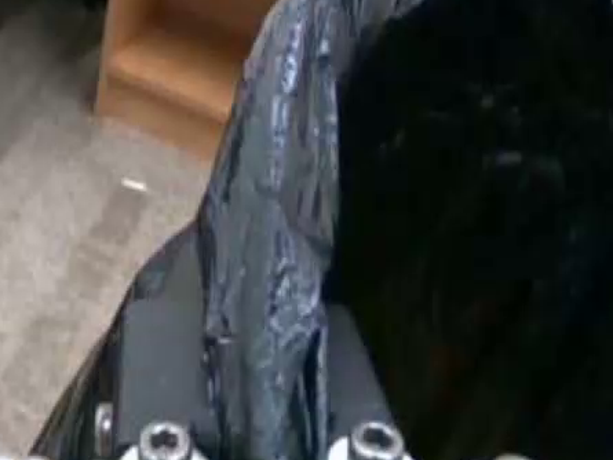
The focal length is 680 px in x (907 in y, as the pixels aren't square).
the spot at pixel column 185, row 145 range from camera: 102.9 centimetres.
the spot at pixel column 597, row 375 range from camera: 23.1 centimetres.
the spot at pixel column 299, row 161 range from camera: 11.5 centimetres.
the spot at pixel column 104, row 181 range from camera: 89.5 centimetres.
